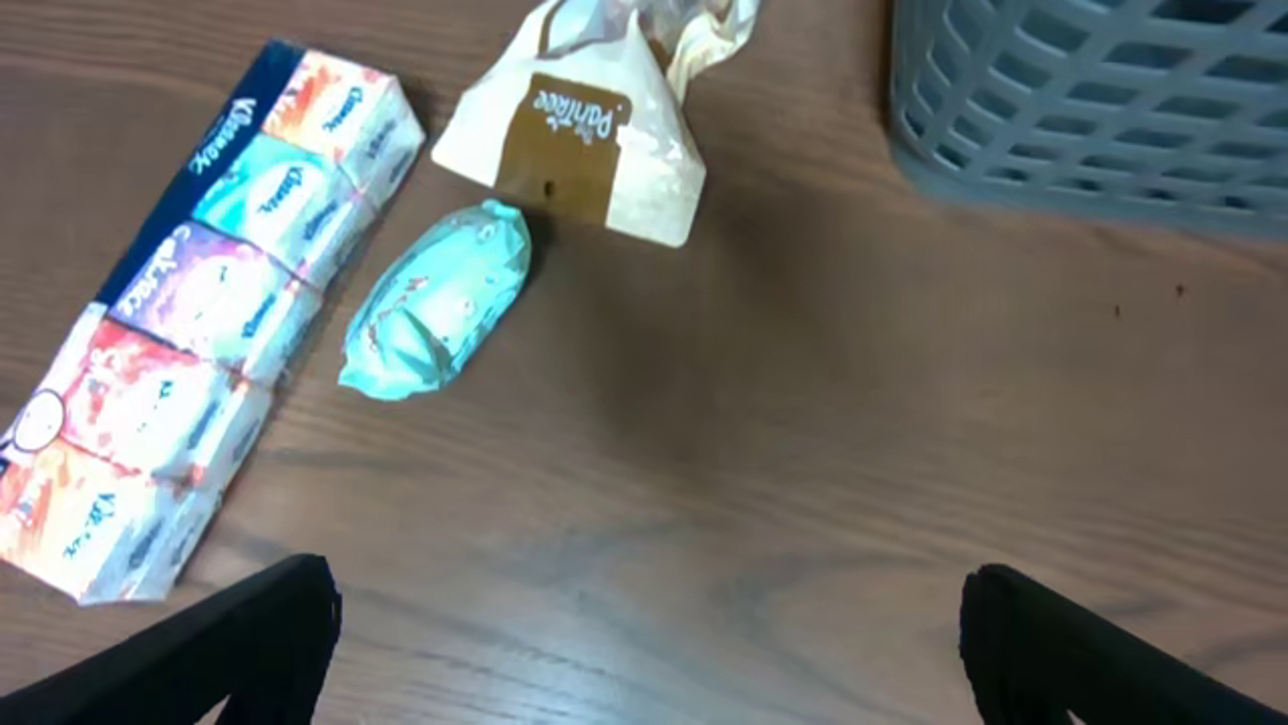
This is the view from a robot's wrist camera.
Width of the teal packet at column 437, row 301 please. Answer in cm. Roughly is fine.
6
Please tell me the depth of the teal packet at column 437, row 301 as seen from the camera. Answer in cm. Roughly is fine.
30
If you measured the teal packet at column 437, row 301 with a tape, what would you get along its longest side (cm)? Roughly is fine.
11
